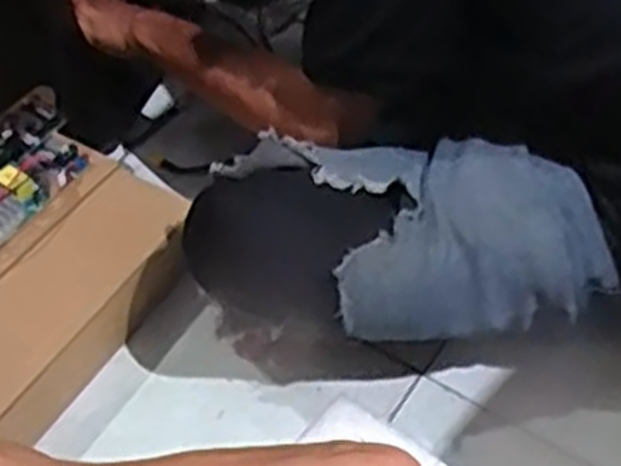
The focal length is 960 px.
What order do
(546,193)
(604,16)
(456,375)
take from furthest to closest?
(456,375) → (546,193) → (604,16)

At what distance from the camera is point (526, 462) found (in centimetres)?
81.6

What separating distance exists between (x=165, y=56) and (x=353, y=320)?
1.079 ft

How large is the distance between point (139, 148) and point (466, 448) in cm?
48.1

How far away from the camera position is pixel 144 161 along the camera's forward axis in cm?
100.9

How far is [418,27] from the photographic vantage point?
2.365 feet

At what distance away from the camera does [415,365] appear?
2.831 ft

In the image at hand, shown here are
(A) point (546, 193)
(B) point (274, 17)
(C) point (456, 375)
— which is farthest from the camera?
(B) point (274, 17)

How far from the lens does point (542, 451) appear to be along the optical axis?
0.823m

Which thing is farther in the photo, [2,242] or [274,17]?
[274,17]

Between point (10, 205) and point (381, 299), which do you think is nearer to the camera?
point (381, 299)

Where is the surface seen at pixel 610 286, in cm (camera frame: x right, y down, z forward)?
(24.4, 4.3, 78.4)

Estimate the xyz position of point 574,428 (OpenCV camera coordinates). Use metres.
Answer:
(0.229, 0.169, 0.839)

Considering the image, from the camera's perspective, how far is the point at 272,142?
2.443ft

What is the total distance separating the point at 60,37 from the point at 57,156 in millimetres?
143

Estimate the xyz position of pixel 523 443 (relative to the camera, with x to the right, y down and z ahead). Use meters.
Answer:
(0.182, 0.181, 0.827)

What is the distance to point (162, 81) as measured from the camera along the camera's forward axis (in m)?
1.103

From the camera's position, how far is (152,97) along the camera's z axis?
1093mm

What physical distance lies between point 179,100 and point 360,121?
14.19 inches

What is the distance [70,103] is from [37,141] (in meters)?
0.122

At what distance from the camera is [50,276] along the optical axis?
2.681 feet

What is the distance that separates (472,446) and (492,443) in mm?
18

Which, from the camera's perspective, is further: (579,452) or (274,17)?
(274,17)
